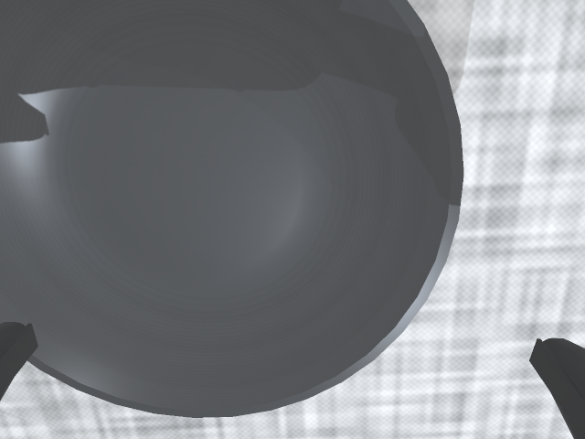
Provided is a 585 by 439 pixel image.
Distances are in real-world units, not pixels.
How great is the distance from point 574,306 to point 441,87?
0.10 metres

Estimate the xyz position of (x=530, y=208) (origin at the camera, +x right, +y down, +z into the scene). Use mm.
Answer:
(76, -4, 135)

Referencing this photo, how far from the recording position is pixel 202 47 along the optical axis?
11.4cm

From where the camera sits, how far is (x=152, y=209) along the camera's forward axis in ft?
0.43

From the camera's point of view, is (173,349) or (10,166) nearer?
(10,166)

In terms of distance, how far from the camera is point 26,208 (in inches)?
4.93

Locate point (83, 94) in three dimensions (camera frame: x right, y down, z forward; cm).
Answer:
(-5.8, -3.5, 11.8)

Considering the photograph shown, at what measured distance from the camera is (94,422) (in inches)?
6.61

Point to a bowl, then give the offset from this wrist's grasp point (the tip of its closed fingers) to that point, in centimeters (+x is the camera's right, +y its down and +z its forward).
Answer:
(220, 193), offset (-2.1, -3.1, 4.8)

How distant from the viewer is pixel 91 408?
16.5 centimetres

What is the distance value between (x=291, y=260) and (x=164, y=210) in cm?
4.3

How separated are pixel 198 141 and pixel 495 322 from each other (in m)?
0.12

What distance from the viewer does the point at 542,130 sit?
12.6cm

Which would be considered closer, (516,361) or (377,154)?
(377,154)

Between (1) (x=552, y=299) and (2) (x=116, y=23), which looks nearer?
(2) (x=116, y=23)

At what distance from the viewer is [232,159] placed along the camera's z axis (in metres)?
0.12

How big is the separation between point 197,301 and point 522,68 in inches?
4.80

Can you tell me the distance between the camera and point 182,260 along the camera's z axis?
0.14m
